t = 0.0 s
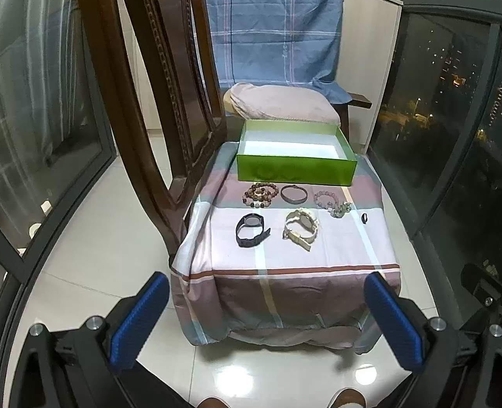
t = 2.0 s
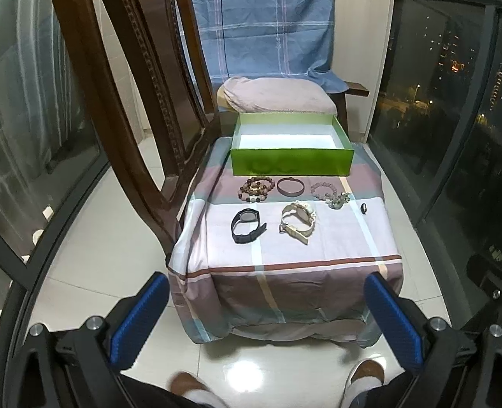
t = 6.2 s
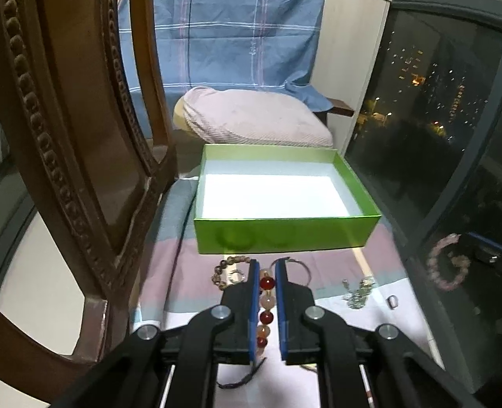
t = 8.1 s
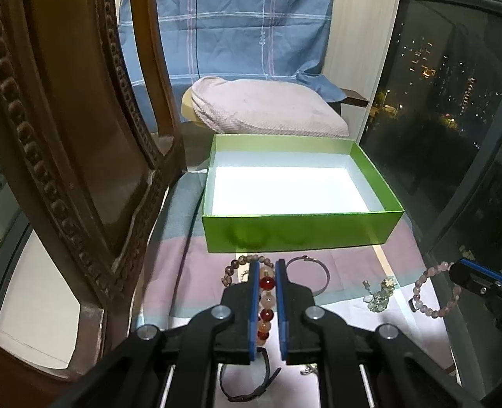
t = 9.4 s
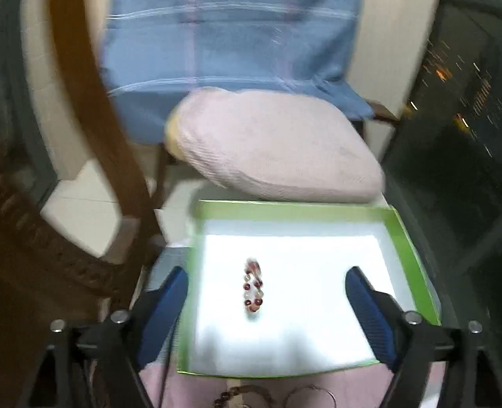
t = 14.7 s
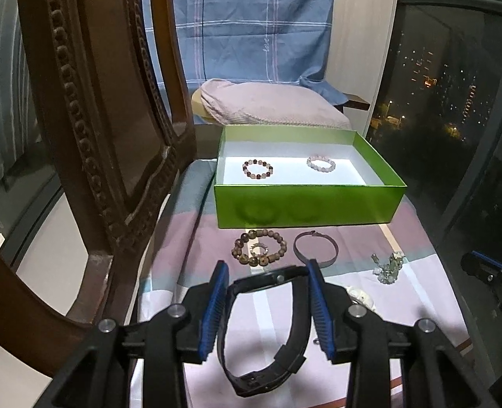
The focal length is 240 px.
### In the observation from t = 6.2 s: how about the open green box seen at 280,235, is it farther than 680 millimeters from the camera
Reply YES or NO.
NO

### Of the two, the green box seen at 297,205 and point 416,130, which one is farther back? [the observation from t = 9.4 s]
point 416,130

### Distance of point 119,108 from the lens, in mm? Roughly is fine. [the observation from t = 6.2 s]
219

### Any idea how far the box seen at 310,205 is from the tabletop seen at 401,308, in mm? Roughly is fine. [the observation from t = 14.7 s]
180

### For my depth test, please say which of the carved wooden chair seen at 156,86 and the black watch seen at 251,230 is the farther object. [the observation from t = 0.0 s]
black watch

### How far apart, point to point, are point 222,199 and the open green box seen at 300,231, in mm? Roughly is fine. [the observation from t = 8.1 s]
153

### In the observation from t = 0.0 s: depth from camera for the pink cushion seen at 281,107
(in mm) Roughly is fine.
713

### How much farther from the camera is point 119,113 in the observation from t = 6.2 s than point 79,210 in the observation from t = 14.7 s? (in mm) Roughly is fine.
76

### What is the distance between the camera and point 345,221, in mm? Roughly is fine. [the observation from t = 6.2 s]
322

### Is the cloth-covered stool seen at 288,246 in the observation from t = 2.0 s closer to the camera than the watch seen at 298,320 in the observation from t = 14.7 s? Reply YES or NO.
NO

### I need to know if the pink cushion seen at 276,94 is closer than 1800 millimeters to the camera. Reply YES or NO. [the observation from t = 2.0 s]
YES

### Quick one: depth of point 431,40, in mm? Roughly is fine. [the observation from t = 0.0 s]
701

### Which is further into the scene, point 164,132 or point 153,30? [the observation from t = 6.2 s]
point 164,132

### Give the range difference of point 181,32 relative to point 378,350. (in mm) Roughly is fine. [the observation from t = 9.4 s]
588

